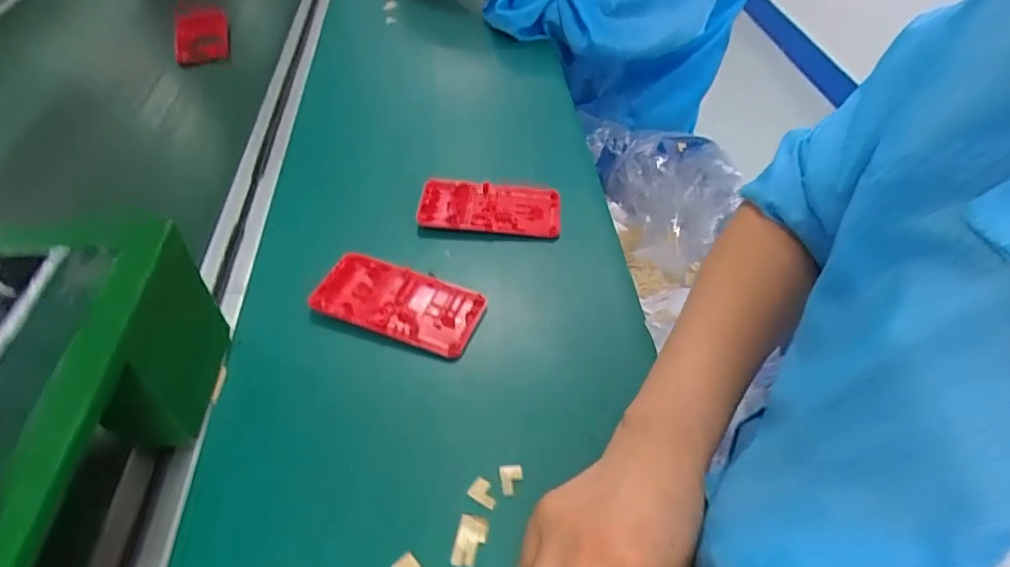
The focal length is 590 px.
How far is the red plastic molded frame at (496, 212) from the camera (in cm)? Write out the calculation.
Edges: (419, 202), (560, 214)
Actual span ≈ 12.8 cm
Span in pixels = √((560 - 419)² + (214 - 202)²) = 142 px
Distance from the camera = focal length · actual span / span in pixels = 590 · 12.8 / 142 = 53.2 cm
